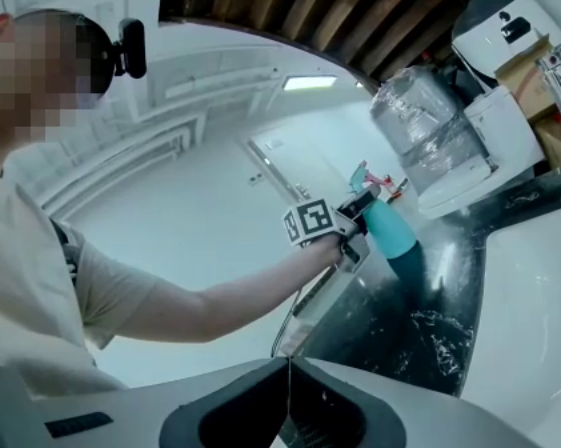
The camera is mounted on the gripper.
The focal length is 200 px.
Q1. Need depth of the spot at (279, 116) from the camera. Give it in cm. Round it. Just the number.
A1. 301

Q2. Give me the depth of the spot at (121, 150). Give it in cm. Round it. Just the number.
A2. 156

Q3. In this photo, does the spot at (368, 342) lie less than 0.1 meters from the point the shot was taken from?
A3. No.

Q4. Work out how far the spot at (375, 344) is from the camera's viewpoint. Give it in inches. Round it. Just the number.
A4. 8

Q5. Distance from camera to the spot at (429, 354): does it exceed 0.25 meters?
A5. No.

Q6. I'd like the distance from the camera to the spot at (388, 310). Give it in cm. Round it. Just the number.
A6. 26

